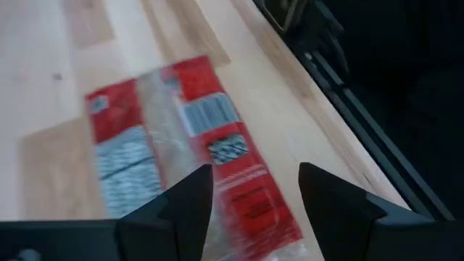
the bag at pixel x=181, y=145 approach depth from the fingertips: 58 mm
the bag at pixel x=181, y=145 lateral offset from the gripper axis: left by 48 mm
